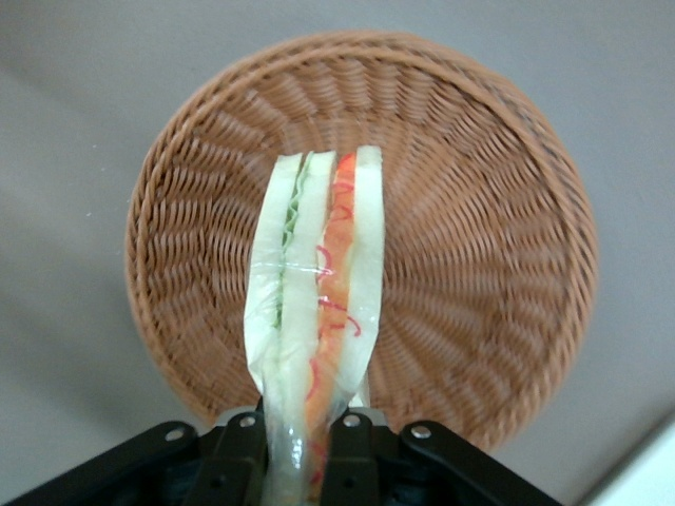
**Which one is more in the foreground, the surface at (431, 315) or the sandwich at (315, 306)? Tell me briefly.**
That would be the sandwich at (315, 306).

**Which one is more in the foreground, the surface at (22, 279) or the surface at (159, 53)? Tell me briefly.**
That would be the surface at (159, 53).

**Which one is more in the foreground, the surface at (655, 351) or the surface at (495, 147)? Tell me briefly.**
That would be the surface at (495, 147).

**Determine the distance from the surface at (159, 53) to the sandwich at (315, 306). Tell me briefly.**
Estimated: 248 millimeters.

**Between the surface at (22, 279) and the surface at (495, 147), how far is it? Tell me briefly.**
The distance is about 376 millimeters.

